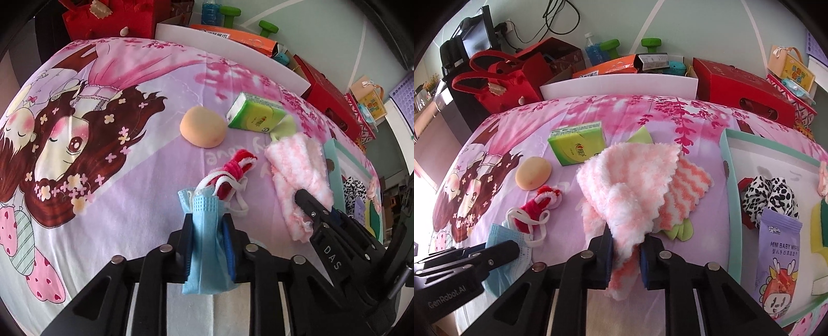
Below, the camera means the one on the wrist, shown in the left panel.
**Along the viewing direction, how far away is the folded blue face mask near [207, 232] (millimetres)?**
98 millimeters

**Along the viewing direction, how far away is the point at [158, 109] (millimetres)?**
165 millimeters

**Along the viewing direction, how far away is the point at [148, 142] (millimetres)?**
148 millimeters

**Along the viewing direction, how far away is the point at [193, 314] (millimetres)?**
101 millimeters

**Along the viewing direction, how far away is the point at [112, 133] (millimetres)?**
140 millimeters

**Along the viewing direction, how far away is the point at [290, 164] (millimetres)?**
155 millimeters

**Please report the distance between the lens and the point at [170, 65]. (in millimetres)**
208 millimeters

